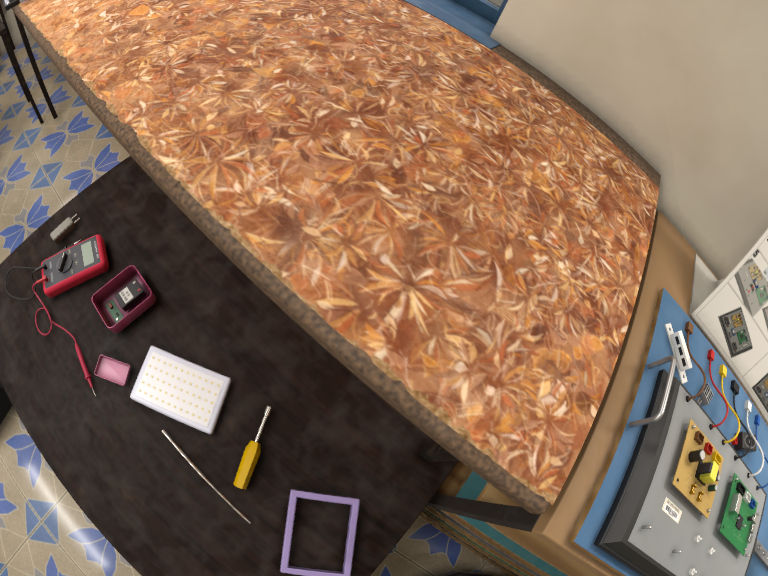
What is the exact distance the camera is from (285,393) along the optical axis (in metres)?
0.629

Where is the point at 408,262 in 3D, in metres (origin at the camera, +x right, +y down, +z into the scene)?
(0.023, -0.024, 0.359)

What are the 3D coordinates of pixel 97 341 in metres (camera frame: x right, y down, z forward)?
(-0.536, 0.100, 0.568)

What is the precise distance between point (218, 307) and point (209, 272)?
0.076 meters

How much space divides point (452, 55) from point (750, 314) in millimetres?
727

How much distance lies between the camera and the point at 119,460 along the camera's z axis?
0.498 metres

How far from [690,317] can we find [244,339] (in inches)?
32.29

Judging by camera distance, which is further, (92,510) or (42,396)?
(42,396)

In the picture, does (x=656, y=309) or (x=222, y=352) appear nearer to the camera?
(x=656, y=309)

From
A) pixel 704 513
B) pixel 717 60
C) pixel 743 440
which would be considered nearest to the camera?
pixel 704 513

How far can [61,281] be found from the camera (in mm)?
559

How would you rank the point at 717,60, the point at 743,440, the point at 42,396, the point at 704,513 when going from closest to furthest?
the point at 704,513, the point at 717,60, the point at 743,440, the point at 42,396

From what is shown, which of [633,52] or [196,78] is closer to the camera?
[196,78]

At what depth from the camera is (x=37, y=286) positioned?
0.565 m

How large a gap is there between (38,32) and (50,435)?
2.511ft

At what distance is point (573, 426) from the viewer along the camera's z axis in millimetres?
328

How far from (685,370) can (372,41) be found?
0.730 metres

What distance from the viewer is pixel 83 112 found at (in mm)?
1395

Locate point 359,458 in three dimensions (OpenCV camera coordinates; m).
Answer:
(-0.042, 0.294, 0.612)

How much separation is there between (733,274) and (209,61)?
90.9 cm

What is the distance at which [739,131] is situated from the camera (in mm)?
429

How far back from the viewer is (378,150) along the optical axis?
16.30 inches

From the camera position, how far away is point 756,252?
44.1 cm
